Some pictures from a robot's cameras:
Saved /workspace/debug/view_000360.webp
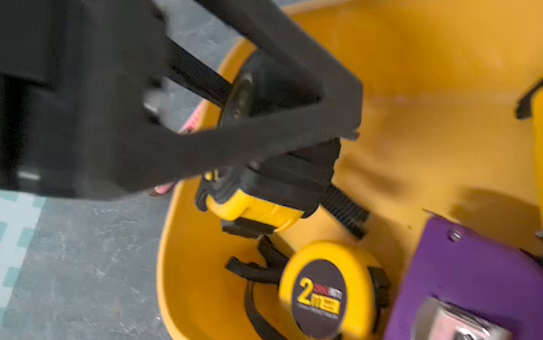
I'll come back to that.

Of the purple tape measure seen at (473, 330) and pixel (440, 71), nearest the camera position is the purple tape measure seen at (473, 330).
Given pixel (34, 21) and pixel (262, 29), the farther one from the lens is pixel (262, 29).
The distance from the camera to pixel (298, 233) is 25.2 cm.
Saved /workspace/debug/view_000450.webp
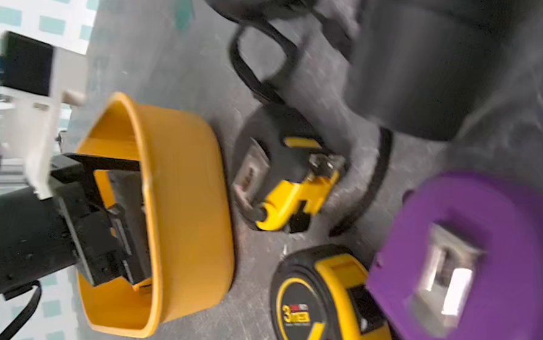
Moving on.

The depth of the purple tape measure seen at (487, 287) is 10.4 cm.
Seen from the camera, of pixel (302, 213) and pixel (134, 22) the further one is pixel (134, 22).
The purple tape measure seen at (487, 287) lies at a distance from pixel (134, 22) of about 46.7 cm.
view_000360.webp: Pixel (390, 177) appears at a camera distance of 21.8 cm.
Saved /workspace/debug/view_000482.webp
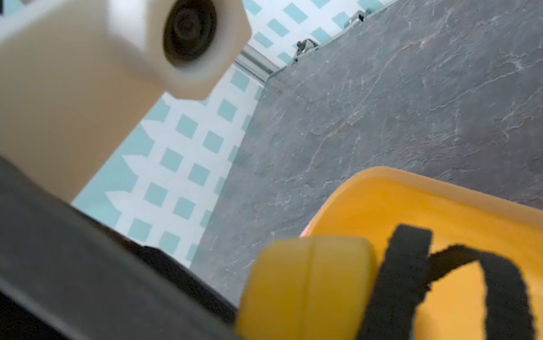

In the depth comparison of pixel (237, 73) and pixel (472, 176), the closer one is pixel (472, 176).
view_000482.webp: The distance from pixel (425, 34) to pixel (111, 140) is 32.9 cm.
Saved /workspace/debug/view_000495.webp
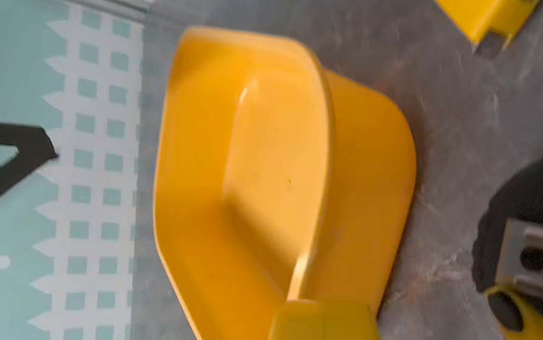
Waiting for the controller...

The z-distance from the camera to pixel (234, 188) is 38.4 cm.
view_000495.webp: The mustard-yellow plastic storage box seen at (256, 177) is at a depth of 34.9 cm.
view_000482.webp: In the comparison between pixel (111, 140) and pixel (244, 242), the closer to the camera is pixel (111, 140).
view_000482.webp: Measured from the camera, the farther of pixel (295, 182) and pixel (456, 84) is pixel (295, 182).
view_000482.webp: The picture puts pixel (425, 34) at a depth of 36.3 cm.
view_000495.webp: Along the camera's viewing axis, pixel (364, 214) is 16.8 cm out.
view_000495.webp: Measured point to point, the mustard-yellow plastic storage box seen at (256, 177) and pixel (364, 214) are 18.8 cm apart.
